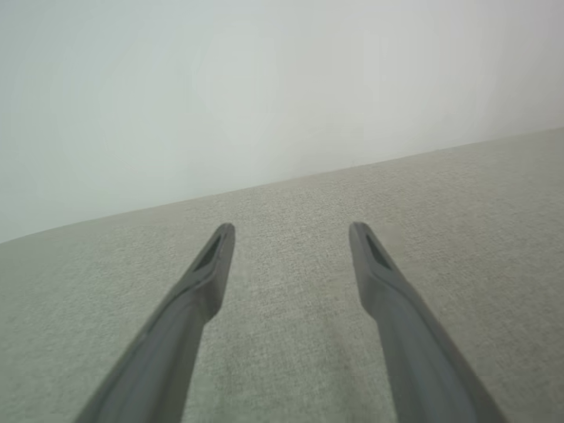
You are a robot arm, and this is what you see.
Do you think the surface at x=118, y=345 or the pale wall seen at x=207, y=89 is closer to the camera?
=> It's the surface at x=118, y=345.
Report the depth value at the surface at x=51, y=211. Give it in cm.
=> Its depth is about 50.6 centimetres.
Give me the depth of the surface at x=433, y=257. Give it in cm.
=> Depth: 19.2 centimetres.
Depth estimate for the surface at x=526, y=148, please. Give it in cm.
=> I'd estimate 34.6 centimetres.
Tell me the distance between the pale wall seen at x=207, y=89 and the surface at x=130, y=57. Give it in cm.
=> It's about 11.5 centimetres.
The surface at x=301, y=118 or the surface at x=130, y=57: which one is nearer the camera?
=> The surface at x=130, y=57 sits closer.
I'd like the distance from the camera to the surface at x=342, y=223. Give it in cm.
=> About 24.3 centimetres from the camera.
